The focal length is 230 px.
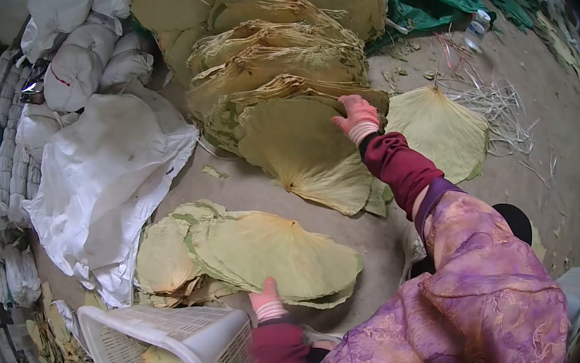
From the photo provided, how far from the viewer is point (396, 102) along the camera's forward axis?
66.4cm

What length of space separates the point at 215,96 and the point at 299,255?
0.49 meters

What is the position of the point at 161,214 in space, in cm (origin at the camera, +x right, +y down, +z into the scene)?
(-50.5, 13.1, 79.2)

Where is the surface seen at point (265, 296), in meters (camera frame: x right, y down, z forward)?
(-0.046, 0.236, 0.423)

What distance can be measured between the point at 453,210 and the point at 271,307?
14.32 inches

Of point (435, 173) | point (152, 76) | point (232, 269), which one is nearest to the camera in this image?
point (435, 173)

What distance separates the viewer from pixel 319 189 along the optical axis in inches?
27.08

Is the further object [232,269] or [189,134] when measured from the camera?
[189,134]

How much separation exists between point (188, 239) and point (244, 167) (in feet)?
1.01

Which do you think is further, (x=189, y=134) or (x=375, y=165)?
(x=189, y=134)

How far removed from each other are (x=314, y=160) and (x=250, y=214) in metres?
0.24

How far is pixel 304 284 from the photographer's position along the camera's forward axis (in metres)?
0.48

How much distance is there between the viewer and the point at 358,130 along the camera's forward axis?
0.48 meters

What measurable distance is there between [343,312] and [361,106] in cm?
59.0

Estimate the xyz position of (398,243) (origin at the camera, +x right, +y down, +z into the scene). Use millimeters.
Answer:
(327, 184, 609)

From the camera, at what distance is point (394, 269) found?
0.61 meters

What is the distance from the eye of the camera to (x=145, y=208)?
79.4 cm

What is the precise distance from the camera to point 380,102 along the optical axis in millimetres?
542

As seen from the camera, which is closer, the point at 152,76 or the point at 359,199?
the point at 359,199

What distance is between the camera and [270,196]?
0.73 meters

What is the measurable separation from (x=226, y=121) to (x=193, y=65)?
255mm

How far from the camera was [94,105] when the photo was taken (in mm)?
724

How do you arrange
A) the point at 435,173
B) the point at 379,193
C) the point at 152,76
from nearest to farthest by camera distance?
the point at 435,173, the point at 379,193, the point at 152,76
